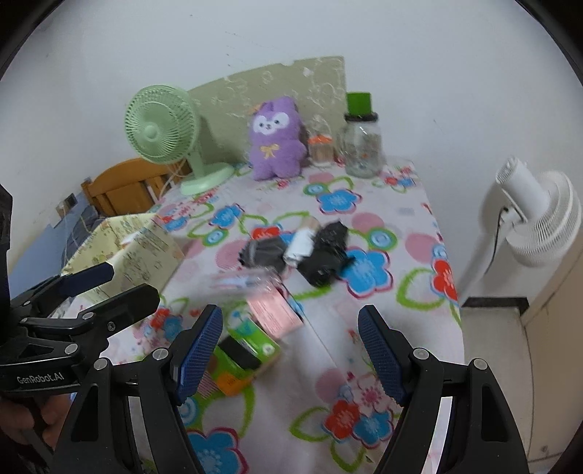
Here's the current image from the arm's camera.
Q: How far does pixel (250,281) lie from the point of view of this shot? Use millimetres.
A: Maybe 255 millimeters.
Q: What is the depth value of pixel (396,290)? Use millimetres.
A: The camera is 243 millimeters from pixel (396,290).
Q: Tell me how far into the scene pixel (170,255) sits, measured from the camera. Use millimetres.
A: The camera is 324 millimeters from pixel (170,255).
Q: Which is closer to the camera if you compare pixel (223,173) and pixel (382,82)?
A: Pixel (382,82) is nearer.
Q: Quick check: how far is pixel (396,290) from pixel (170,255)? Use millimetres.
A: Roughly 331 millimeters.
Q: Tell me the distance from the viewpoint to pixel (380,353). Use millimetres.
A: Somewhere near 81 millimeters.
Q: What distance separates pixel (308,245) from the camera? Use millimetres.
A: 300 millimeters, roughly.
